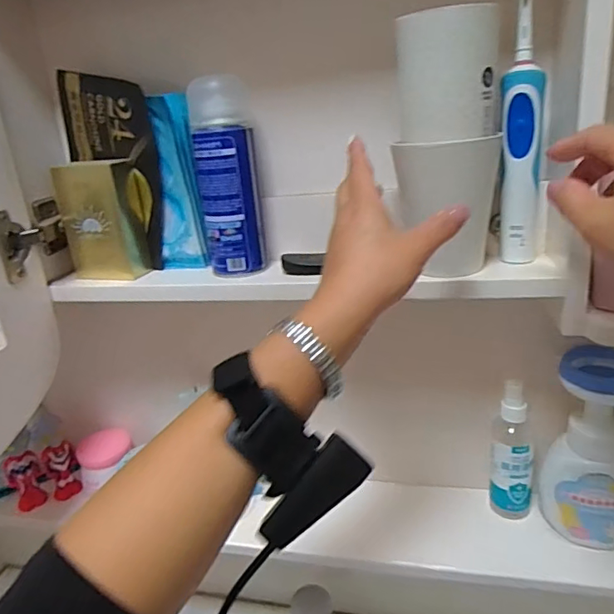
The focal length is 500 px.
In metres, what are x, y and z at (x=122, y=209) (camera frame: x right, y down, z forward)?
(-0.170, -0.091, 0.456)

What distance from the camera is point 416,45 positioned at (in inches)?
13.07

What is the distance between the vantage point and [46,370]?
465 millimetres

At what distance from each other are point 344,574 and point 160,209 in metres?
0.542

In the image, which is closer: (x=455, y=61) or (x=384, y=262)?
(x=384, y=262)

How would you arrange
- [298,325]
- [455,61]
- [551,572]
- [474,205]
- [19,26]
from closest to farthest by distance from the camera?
[298,325] → [455,61] → [474,205] → [19,26] → [551,572]

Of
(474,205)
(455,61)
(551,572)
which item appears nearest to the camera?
(455,61)

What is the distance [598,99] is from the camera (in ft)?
1.031

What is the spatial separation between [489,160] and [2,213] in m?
0.388

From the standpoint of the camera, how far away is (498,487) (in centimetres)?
50.0

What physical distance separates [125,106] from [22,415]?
28.0 cm

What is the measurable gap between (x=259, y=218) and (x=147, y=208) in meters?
0.114

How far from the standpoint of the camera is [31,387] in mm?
448

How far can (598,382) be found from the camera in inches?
16.46

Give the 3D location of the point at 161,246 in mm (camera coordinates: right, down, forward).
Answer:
(-139, -59, 476)

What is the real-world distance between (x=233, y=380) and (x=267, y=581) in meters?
0.511

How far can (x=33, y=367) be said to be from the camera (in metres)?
0.450

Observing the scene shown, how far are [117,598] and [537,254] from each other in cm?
37.0

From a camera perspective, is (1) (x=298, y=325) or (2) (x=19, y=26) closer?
(1) (x=298, y=325)

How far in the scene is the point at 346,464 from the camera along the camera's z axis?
29.2 cm

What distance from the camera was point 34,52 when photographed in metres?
0.439

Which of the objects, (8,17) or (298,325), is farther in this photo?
(8,17)

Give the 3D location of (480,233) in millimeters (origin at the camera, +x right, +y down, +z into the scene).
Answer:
(133, -58, 387)
